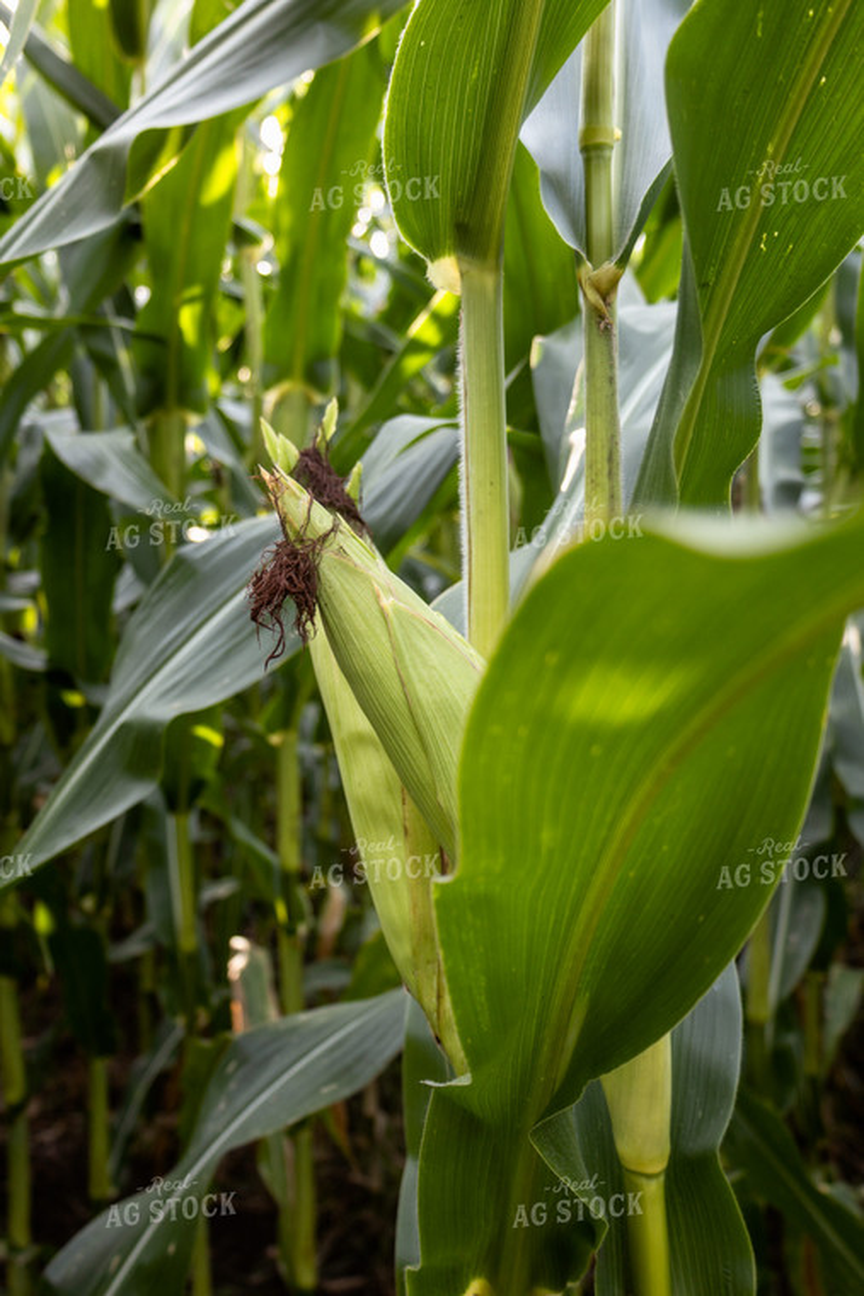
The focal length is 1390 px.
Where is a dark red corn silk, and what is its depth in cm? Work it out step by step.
Pixel: (300, 556)
Edges: (264, 667), (329, 462)
Size in the image = sqrt((329 - 264)^2 + (667 - 462)^2) = 215 px
Real size ≈ 8.1 cm
Depth = focal length * real size / size in the image = 1390 * 8.1 / 215 = 52.4 cm
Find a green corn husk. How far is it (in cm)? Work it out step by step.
Pixel: (389, 848)
Edges: (321, 626), (457, 1070)
Size in the image = sqrt((457 - 321)^2 + (1070 - 626)^2) = 464 px
Real size ≈ 17.9 cm
Depth = focal length * real size / size in the image = 1390 * 17.9 / 464 = 53.6 cm
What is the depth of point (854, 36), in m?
0.509
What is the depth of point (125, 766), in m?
0.690
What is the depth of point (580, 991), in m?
0.494
